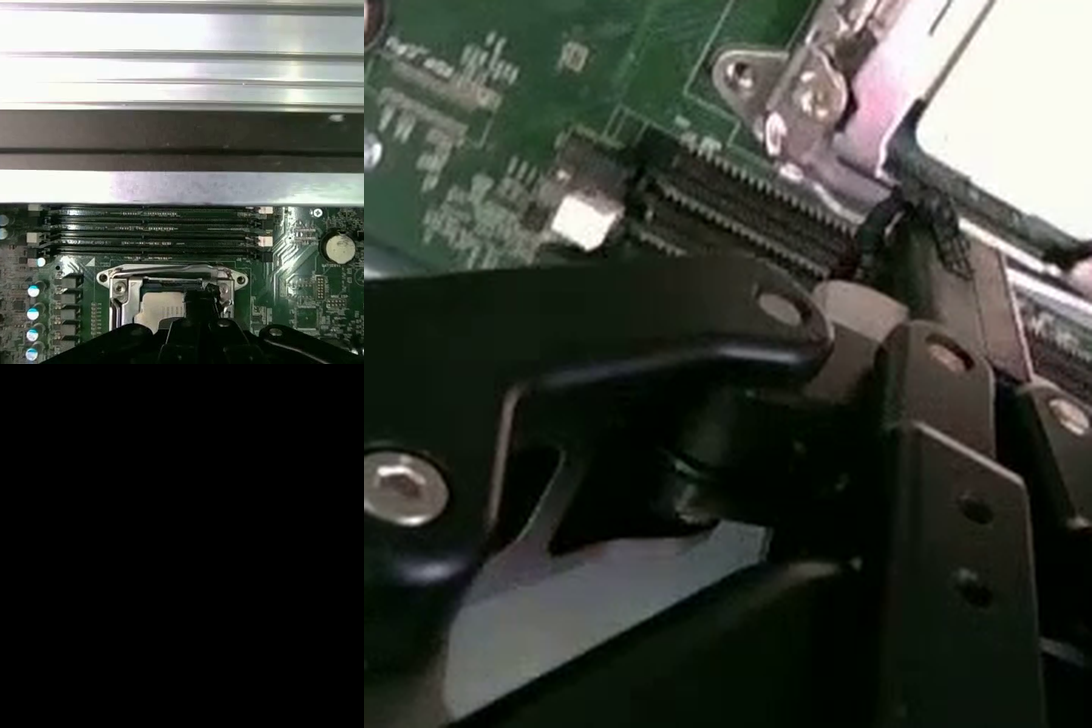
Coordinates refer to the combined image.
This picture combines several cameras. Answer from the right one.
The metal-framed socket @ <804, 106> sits 18.5 cm from the camera.
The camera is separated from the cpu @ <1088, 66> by 17.3 cm.
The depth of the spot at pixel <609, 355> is 9.8 cm.
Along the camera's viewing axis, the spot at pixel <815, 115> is 18.5 cm out.
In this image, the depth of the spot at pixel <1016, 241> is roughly 19.6 cm.
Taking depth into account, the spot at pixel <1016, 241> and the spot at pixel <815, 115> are 4.3 cm apart.
